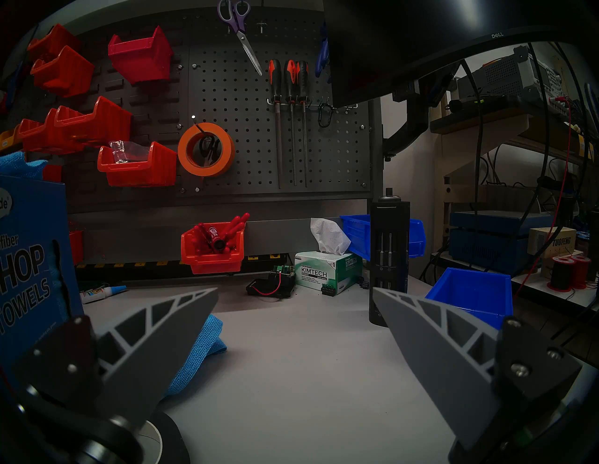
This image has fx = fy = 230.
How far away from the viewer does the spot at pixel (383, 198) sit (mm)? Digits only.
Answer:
339
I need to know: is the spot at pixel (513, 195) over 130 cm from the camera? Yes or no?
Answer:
No
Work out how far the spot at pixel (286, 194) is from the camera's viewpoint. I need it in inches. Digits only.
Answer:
22.3
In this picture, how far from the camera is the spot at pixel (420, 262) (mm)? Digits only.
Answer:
765
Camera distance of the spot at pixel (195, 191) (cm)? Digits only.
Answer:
53.0
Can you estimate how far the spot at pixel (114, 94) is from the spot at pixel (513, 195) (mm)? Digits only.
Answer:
1195
